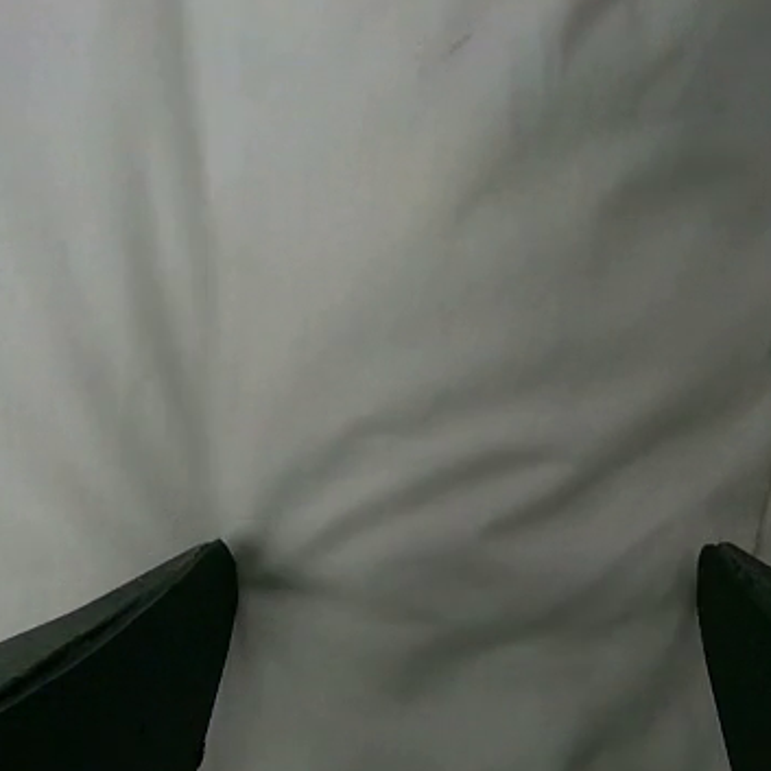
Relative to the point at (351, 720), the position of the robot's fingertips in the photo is higher.
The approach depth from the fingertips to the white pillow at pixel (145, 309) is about 1.6 inches.
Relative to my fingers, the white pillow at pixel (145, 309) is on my left.
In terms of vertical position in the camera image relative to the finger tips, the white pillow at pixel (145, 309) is further up.
